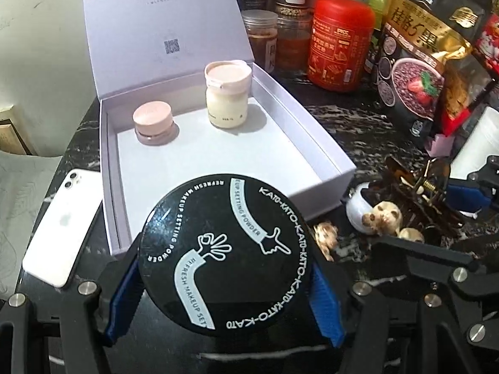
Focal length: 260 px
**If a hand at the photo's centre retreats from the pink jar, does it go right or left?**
right

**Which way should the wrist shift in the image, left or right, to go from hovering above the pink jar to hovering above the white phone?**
left

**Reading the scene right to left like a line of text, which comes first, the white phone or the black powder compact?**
the black powder compact

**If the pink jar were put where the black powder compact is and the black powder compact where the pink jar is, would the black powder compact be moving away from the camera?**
yes

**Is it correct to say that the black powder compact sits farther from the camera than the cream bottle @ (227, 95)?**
no

